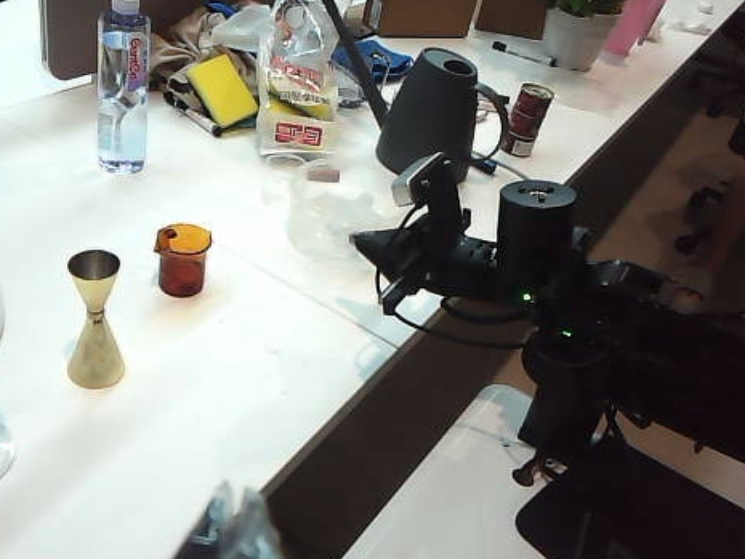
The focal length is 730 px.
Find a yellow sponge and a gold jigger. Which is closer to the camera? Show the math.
Yellow sponge: at (220, 88), depth ≈ 112.1 cm
Gold jigger: at (95, 365), depth ≈ 66.4 cm
Depths: 66.4 < 112.1
Answer: gold jigger
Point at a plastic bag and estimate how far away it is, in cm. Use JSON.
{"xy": [298, 90], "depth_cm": 108.6}
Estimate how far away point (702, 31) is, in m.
2.097
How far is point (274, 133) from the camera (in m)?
1.057
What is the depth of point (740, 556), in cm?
61.3
